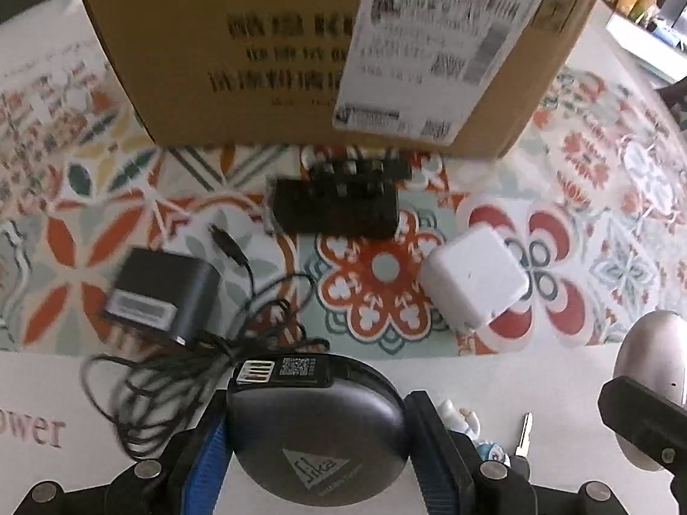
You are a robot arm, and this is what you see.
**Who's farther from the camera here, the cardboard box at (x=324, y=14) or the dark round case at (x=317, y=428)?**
cardboard box

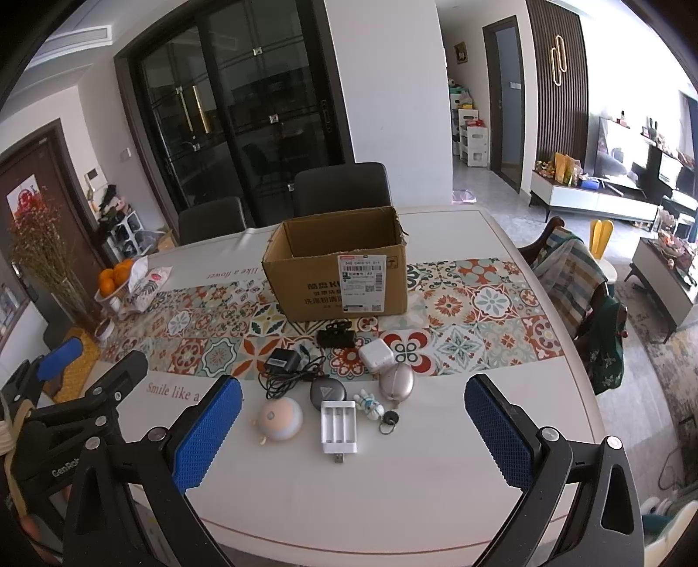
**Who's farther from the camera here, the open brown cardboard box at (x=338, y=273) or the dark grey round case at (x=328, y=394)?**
open brown cardboard box

